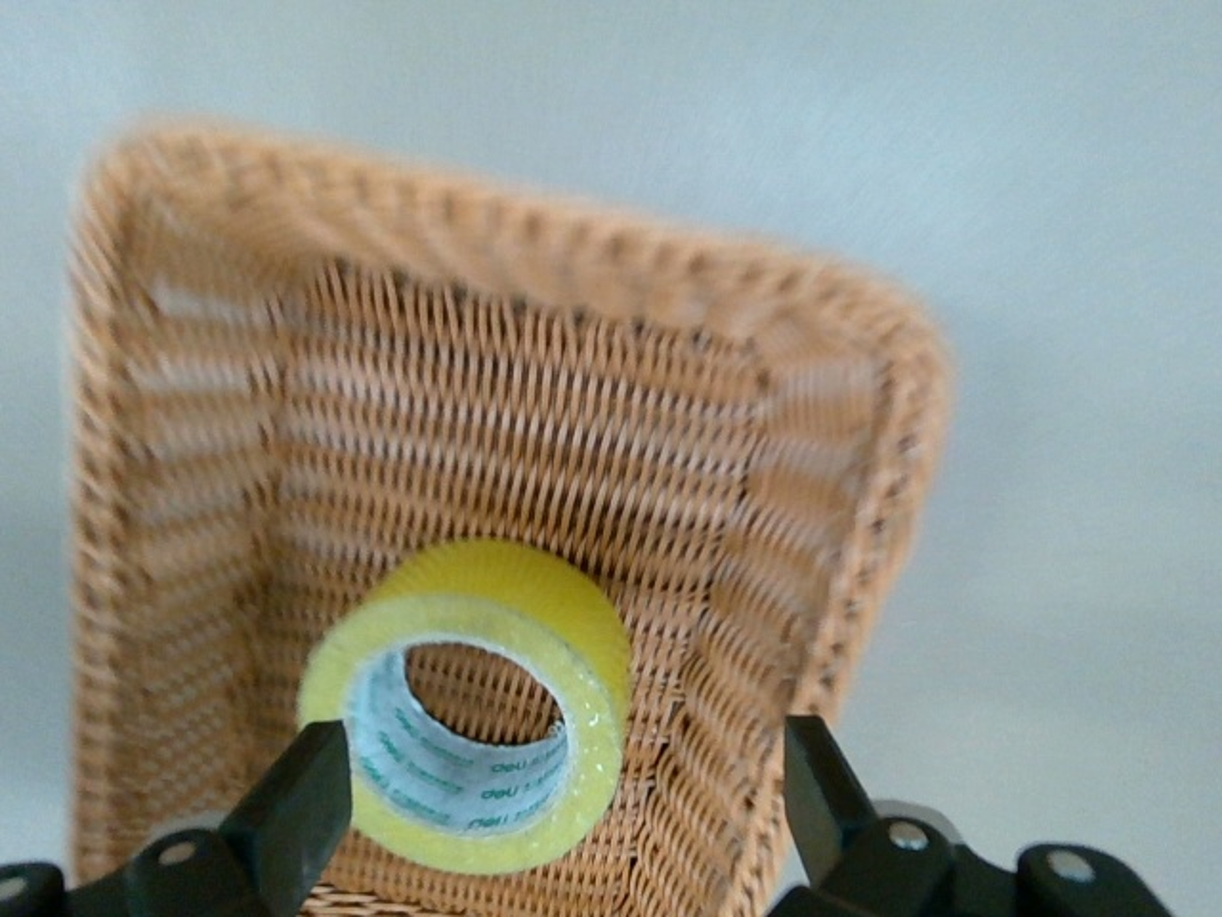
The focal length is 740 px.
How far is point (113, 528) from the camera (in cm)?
23.4
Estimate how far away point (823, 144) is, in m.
0.231
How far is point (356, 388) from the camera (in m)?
0.265
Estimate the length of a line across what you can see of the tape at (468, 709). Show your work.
Real size ~ 11.2 cm
Edge pixels: (407, 563), (553, 856)
Apparent size = sqrt((553 - 407)**2 + (856 - 563)**2) = 327 px
